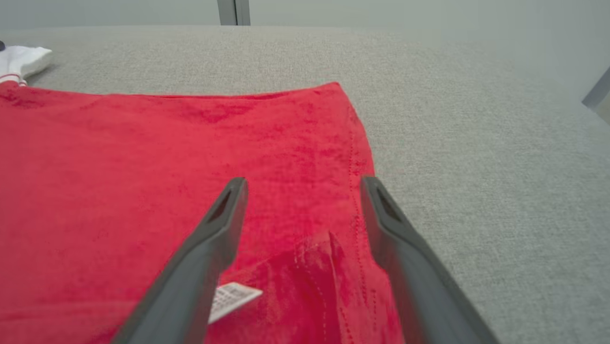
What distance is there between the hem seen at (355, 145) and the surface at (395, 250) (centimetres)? roughly 12.0 centimeters
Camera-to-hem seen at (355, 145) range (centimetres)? roughly 19.2 centimeters
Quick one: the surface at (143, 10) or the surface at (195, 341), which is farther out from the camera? the surface at (143, 10)
